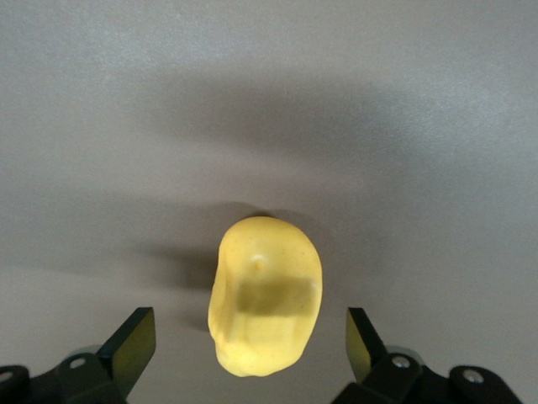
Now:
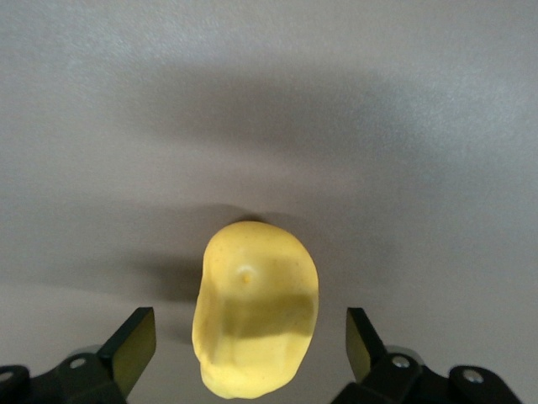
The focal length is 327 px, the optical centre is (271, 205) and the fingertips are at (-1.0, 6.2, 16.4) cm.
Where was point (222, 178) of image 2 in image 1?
[235, 178]
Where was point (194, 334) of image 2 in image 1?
[210, 316]
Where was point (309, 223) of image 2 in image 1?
[314, 219]
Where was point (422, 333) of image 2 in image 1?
[419, 323]
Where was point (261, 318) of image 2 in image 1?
[272, 301]
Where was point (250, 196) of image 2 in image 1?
[261, 194]
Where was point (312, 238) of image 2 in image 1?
[316, 233]
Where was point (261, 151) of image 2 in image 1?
[270, 154]
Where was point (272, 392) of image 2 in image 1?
[281, 371]
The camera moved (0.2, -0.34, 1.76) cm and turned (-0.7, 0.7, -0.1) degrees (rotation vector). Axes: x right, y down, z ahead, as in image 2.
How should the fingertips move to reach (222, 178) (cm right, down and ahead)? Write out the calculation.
Same point in image 1: (235, 178)
Lens distortion: small
Corrected for the turn = (235, 178) rotated by (0.7, -0.7, 0.1) degrees = (231, 174)
Shift in x = 231 - 222 = 9 px, too small to triangulate
Depth by eye ≈ 15.0 cm
Right of the camera = (x - centre x) * depth / focal length = (222 - 271) * 15.0 / 327 = -2.2 cm
Down from the camera = (y - centre y) * depth / focal length = (178 - 205) * 15.0 / 327 = -1.2 cm
Offset = (right, down, depth) - fingertips = (-2.2, -1.2, 15.0) - (-1.0, 6.2, 16.4) = (-1.2, -7.4, -1.4) cm
Would the fingertips close on that exact spot? no
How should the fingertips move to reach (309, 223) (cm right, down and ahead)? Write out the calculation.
Same point in image 1: (314, 219)
Lens distortion: small
Corrected for the turn = (314, 219) rotated by (0.7, -0.7, 0.1) degrees = (310, 215)
Shift in y = 215 - 223 = -8 px, too small to triangulate
Depth by eye ≈ 16.3 cm
Right of the camera = (x - centre x) * depth / focal length = (309 - 271) * 16.3 / 327 = 1.9 cm
Down from the camera = (y - centre y) * depth / focal length = (223 - 205) * 16.3 / 327 = 0.9 cm
Offset = (right, down, depth) - fingertips = (1.9, 0.9, 16.3) - (-1.0, 6.2, 16.4) = (2.9, -5.3, -0.1) cm
Would the fingertips close on that exact spot? no
